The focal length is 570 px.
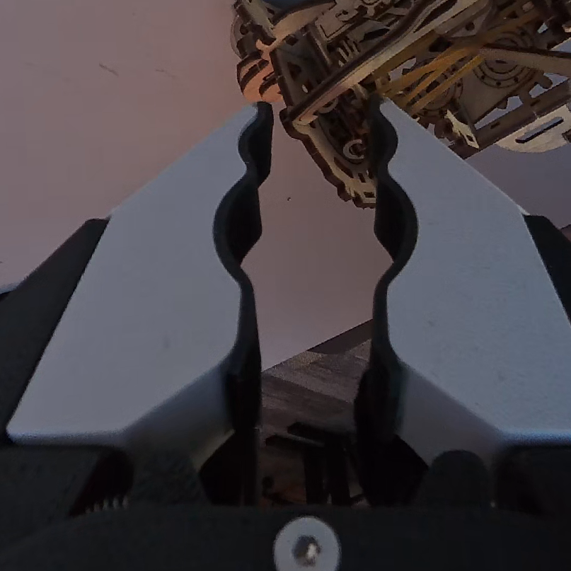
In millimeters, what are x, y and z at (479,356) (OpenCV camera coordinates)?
(25, 7, 74)

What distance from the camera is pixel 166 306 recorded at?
0.083 m

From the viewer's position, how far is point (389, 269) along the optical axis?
330 mm

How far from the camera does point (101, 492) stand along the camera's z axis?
7.0 cm

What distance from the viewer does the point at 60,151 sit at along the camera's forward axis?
23.7 cm

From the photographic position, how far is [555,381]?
7.1cm

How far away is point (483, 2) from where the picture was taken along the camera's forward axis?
0.126 m

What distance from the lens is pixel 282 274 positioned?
332 mm

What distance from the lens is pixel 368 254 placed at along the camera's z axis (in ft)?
1.053

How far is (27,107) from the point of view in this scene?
0.214 meters
